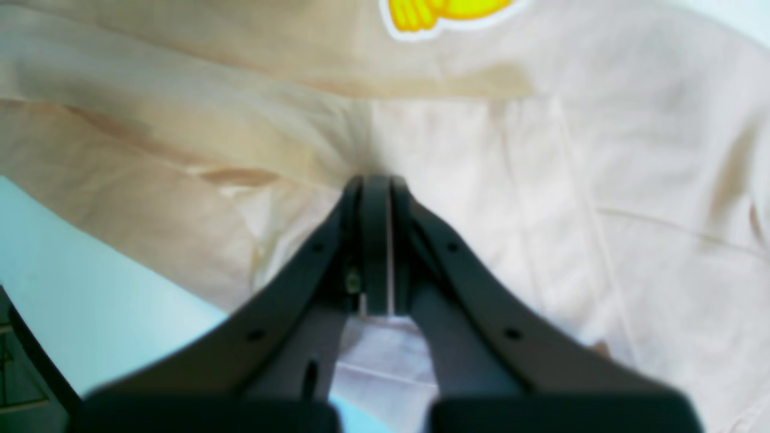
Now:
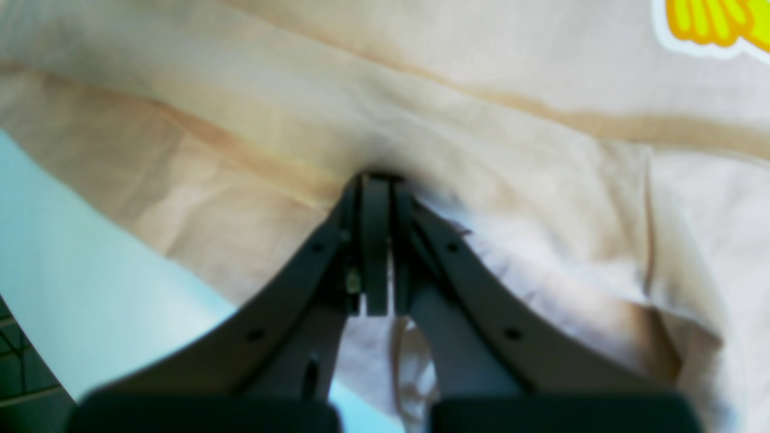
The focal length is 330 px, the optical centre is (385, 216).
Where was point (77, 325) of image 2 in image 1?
[89, 326]
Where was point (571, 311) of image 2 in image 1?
[546, 304]
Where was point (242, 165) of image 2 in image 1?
[264, 177]
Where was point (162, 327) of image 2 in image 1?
[176, 326]
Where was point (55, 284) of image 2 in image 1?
[70, 286]
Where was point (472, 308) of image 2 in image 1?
on the gripper
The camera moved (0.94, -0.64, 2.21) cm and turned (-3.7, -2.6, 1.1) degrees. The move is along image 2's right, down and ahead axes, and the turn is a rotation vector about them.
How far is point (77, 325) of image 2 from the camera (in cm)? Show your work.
In image 1: (89, 326)
Lens distortion: small
Corrected for the turn = (89, 326) rotated by (3.7, 2.6, -1.1) degrees = (122, 304)
Shift in x = 122 - 77 = 45 px
Pixels from centre = 122 - 385 = -263 px
Depth = (focal length * move right - pixels from centre * move ahead) / shift = (330 * 0.94 - (-263) * 2.21) / 45 = (310.2 - (-581.23)) / 45 = 891.43 / 45 = 19.8 cm
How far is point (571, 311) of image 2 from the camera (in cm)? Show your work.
In image 1: (546, 304)
Lens distortion: small
Corrected for the turn = (546, 304) rotated by (3.7, 2.6, -1.1) degrees = (564, 280)
Shift in y = 280 - 311 = -31 px
Pixels from centre = 280 - 216 = 64 px
Depth = (focal length * move down - pixels from centre * move ahead) / shift = (330 * (-0.64) - 64 * 2.21) / (-31) = (-211.2 - 141.44) / (-31) = -352.64 / (-31) = 11.4 cm
